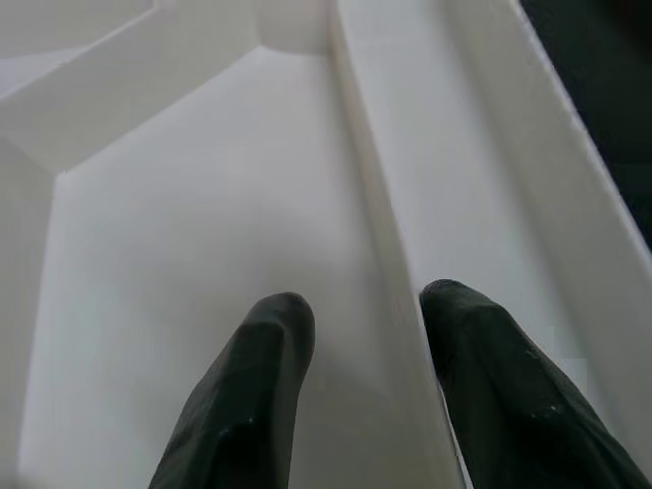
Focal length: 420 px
Operator: Let me know how far beyond point (264, 333) point (325, 245) sits along the viewing direction. Use cm. Round it. Number only.
Robot: 6
Operator: Let me know how far beyond point (213, 396) point (334, 202) sits along the viewing direction. Use cm. Round it. Number only.
Robot: 8
Operator: Let me know how far beyond point (460, 413) point (466, 79) sits along the viewing direction. Use cm. Round it. Number only.
Robot: 7
